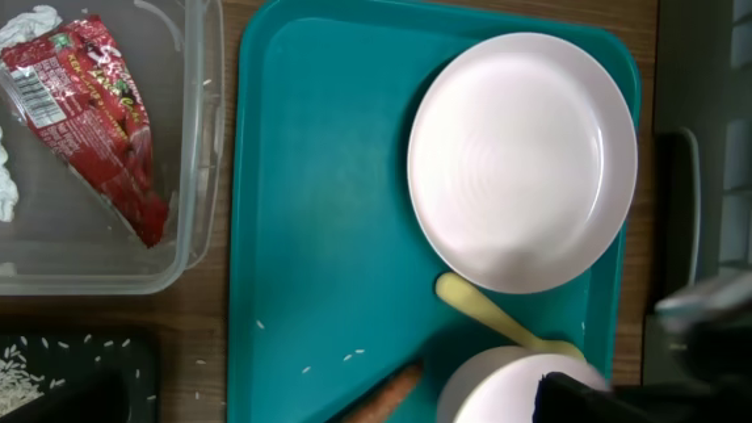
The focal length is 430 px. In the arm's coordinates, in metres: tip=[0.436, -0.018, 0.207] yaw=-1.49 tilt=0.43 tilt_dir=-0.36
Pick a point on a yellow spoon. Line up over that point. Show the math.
Yellow spoon: pixel (456, 289)
Where the gripper would land: (273, 265)
Gap right in the picture ≈ 0.134 m
Gap up in the picture ≈ -0.019 m
Picture right, in the arm's axes = (cos(yaw), sin(yaw)) = (cos(-1.49), sin(-1.49)) = (0.081, -0.997)
Picture up, in the arm's axes = (-sin(yaw), cos(yaw)) = (0.997, 0.081)
Move = gap right × picture right + gap up × picture up = 0.134 × (0.081, -0.997) + (-0.019) × (0.997, 0.081) = (-0.008, -0.135) m
Goal = tip + move = (0.436, -0.018) + (-0.008, -0.135) = (0.428, -0.153) m
Distance to move = √((-0.008)² + (-0.135)²) = 0.135 m
Lined up before moving (within 0.02 m)? 0.135 ≥ 0.02, so no
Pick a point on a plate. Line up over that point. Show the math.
Plate: pixel (522, 151)
Where the gripper would land: (273, 265)
Gap right in the picture ≈ 0.188 m
Gap up in the picture ≈ 0.085 m
Picture right, in the arm's axes = (cos(yaw), sin(yaw)) = (cos(-1.49), sin(-1.49)) = (0.081, -0.997)
Picture up, in the arm's axes = (-sin(yaw), cos(yaw)) = (0.997, 0.081)
Move = gap right × picture right + gap up × picture up = 0.188 × (0.081, -0.997) + 0.085 × (0.997, 0.081) = (0.100, -0.181) m
Goal = tip + move = (0.436, -0.018) + (0.100, -0.181) = (0.536, -0.199) m
Distance to move = √(0.100² + (-0.181)²) = 0.207 m
Lined up before moving (within 0.02 m)? 0.207 ≥ 0.02, so no
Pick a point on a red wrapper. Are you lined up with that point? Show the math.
Red wrapper: pixel (83, 107)
Where the gripper would land: (273, 265)
Gap right in the picture ≈ -0.114 m
Gap up in the picture ≈ 0.098 m
Picture right, in the arm's axes = (cos(yaw), sin(yaw)) = (cos(-1.49), sin(-1.49)) = (0.081, -0.997)
Picture up, in the arm's axes = (-sin(yaw), cos(yaw)) = (0.997, 0.081)
Move = gap right × picture right + gap up × picture up = -0.114 × (0.081, -0.997) + 0.098 × (0.997, 0.081) = (0.088, 0.122) m
Goal = tip + move = (0.436, -0.018) + (0.088, 0.122) = (0.524, 0.104) m
Distance to move = √(0.088² + 0.122²) = 0.150 m
Lined up (within 0.02 m)? 0.150 ≥ 0.02, so no
